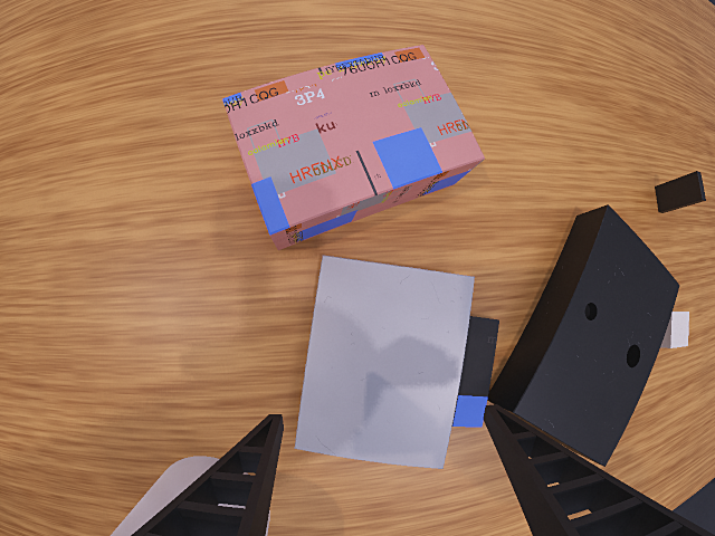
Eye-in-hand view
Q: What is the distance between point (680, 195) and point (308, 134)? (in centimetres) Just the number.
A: 28.7
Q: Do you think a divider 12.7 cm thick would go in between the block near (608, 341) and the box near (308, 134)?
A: No
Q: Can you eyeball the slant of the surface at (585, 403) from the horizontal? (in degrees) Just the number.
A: 0
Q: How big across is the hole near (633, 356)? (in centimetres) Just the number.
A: 1.5
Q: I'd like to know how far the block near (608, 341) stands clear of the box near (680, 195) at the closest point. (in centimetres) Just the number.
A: 6.7
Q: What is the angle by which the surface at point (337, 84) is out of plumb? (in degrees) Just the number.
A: 90
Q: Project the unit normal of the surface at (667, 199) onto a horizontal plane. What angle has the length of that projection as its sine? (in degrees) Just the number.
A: 90
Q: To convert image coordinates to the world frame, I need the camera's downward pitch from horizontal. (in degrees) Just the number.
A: 81
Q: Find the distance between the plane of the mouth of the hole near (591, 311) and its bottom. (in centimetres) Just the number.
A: 0.6
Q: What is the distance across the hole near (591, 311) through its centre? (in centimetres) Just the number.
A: 1.0
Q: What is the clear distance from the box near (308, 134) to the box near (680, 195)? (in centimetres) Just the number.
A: 20.0
